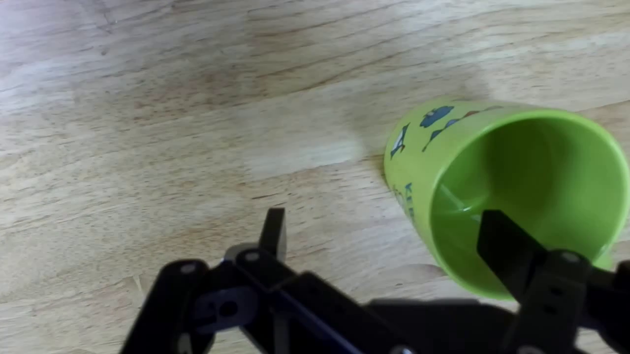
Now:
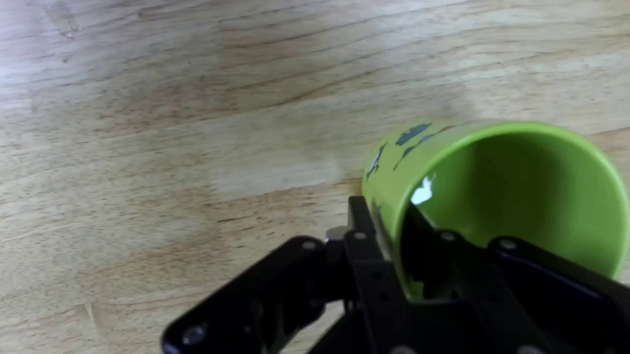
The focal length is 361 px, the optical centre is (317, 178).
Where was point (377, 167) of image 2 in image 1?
[402, 147]
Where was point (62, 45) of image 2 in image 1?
[99, 39]
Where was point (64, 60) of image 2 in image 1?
[102, 52]
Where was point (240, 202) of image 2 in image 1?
[272, 180]
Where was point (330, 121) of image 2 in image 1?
[354, 103]
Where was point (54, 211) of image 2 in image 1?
[101, 194]
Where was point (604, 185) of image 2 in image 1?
[608, 160]
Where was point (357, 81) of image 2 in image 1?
[378, 64]
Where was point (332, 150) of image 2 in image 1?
[356, 130]
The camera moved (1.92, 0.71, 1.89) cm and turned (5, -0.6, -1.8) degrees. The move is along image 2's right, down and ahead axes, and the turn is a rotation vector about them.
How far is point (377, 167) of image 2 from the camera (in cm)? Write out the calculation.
Same point in image 1: (402, 147)
Lens distortion: small
Without the rotation = (402, 147) rotated by (-5, 0.6, 1.8) degrees = (406, 181)
Parallax in x = 406 - 377 = 29 px
Pixels from centre = 406 - 317 = 89 px
Depth = (focal length × move right - pixels from centre × move ahead) / parallax = (361 × 1.92 - 89 × 1.89) / 29 = (693.12 - 168.21) / 29 = 524.91 / 29 = 18.1 cm
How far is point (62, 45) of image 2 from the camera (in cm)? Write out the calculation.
Same point in image 1: (99, 39)
Lens distortion: small
Without the rotation = (99, 39) rotated by (-5, 0.6, 1.8) degrees = (114, 68)
Parallax in x = 114 - 62 = 52 px
Pixels from centre = 114 - 317 = -203 px
Depth = (focal length × move right - pixels from centre × move ahead) / parallax = (361 × 1.92 - (-203) × 1.89) / 52 = (693.12 - (-383.67)) / 52 = 1076.79 / 52 = 20.7 cm
